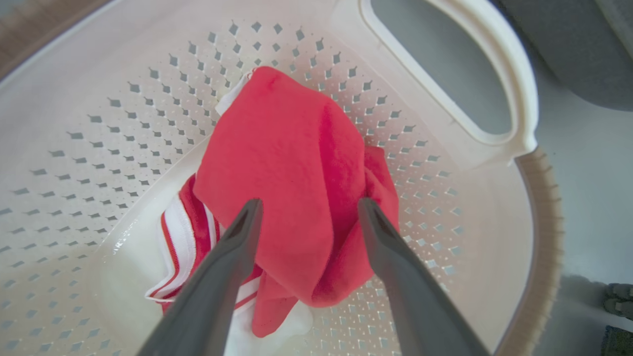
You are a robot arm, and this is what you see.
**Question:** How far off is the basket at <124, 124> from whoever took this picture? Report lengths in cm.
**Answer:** 13.1 cm

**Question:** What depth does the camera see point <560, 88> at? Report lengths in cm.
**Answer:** 28.3 cm

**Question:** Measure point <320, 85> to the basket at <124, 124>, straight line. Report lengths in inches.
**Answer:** 4.5 in

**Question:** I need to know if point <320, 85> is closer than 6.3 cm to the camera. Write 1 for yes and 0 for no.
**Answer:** 0

